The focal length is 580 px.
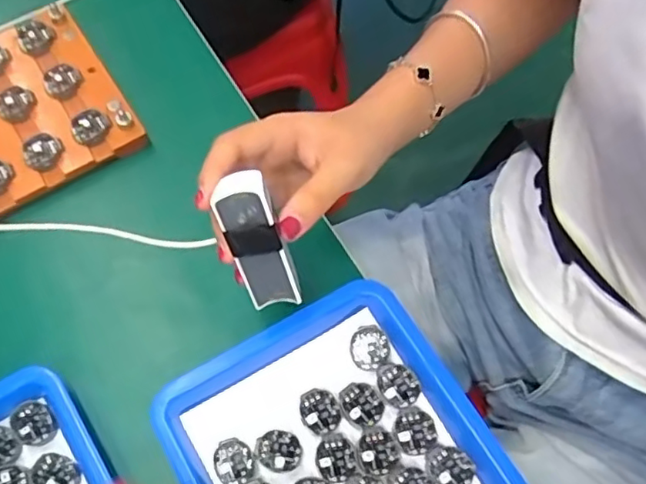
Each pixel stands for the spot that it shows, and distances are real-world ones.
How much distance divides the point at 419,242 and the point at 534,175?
10.3 centimetres

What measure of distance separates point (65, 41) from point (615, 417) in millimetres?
501

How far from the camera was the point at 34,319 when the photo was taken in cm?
39.2

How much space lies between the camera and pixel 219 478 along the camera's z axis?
1.095ft

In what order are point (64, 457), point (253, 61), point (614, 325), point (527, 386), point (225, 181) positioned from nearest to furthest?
point (225, 181) → point (64, 457) → point (614, 325) → point (527, 386) → point (253, 61)

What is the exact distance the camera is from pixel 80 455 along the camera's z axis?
0.335 m

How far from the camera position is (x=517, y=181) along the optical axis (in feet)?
1.612

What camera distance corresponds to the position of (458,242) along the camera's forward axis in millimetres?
518

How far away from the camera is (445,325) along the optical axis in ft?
1.674

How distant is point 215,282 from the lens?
0.395m

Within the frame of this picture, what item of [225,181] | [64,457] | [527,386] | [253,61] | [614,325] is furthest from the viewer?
[253,61]

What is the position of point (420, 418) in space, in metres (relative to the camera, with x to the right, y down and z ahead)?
(0.059, 0.112, 0.360)

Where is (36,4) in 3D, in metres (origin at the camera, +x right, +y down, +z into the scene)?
(-0.288, -0.234, 0.575)

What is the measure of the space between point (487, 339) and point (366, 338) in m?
0.161

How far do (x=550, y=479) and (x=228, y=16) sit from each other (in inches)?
24.87

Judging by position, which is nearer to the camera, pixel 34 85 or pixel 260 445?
pixel 260 445

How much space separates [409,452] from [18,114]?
0.370 m

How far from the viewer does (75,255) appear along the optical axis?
40.5cm

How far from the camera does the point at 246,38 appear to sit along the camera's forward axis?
788 millimetres

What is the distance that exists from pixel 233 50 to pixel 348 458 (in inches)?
23.42

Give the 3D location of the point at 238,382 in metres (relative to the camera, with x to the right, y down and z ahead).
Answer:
(-0.057, 0.093, 0.368)

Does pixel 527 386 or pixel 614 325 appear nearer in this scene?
pixel 614 325

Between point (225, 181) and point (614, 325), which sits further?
point (614, 325)
